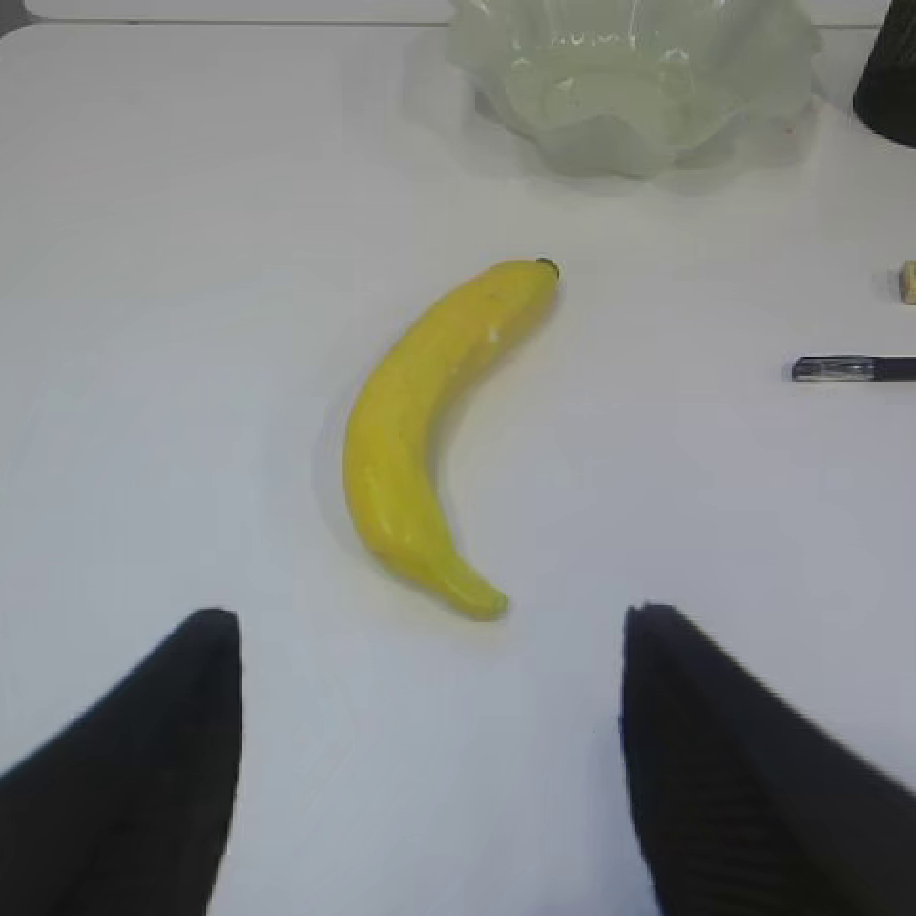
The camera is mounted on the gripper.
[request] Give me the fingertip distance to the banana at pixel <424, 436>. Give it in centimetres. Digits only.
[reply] 28.0
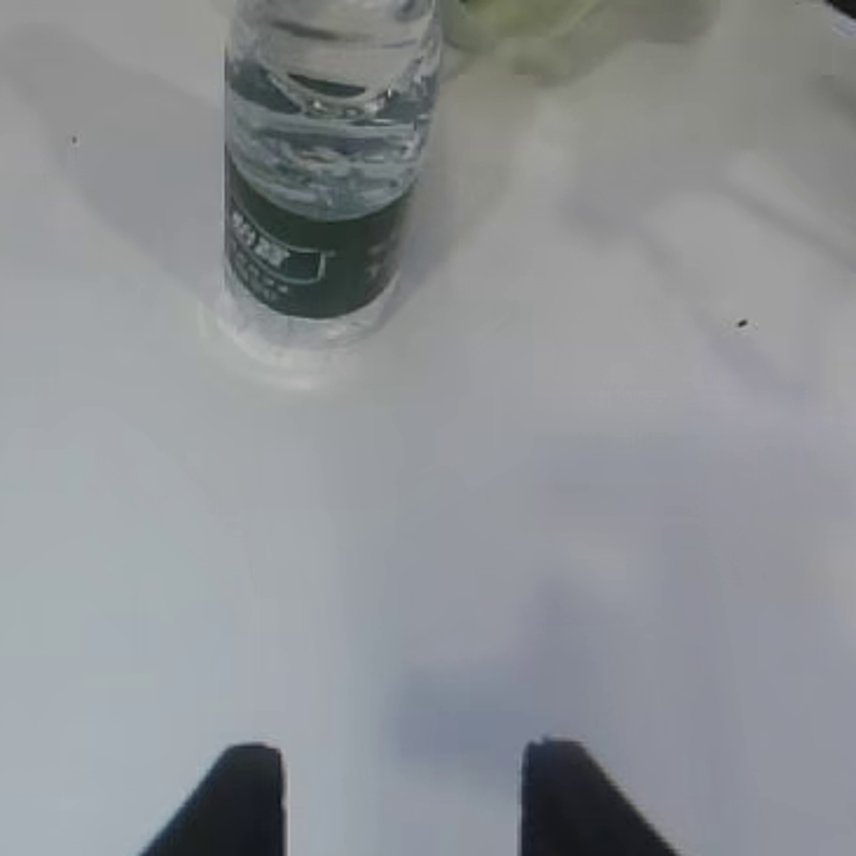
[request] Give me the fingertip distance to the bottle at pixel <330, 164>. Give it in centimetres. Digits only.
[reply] 22.8
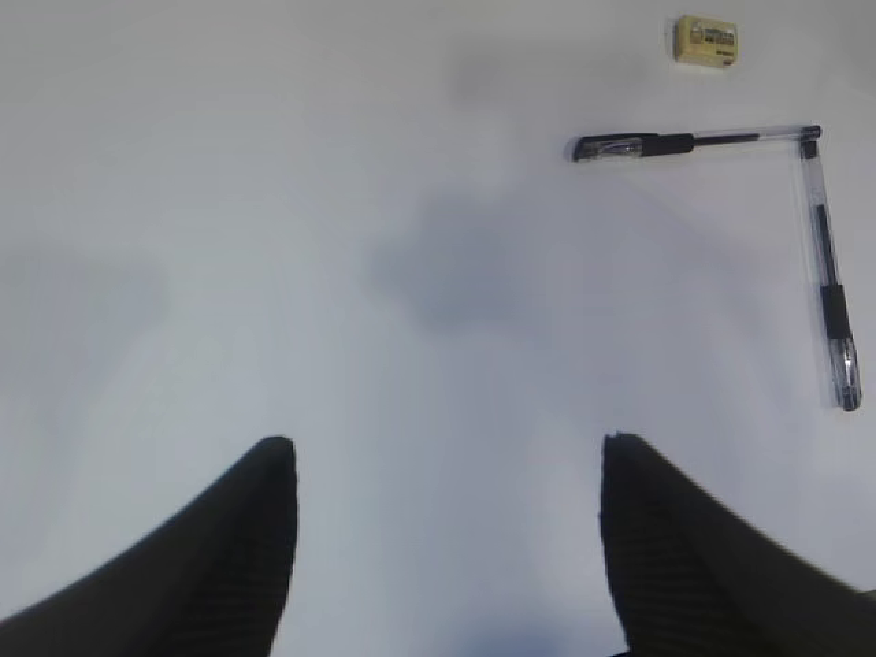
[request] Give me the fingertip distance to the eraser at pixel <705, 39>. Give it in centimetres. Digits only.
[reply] 33.7
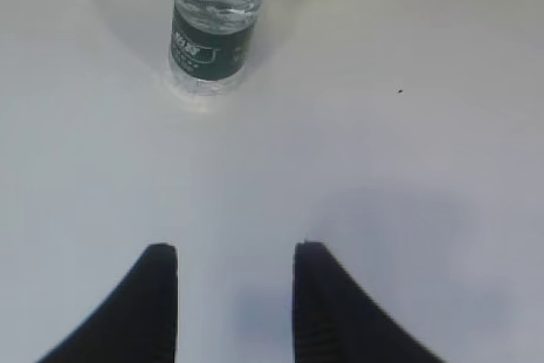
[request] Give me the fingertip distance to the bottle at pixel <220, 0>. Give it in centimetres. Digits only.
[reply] 25.7
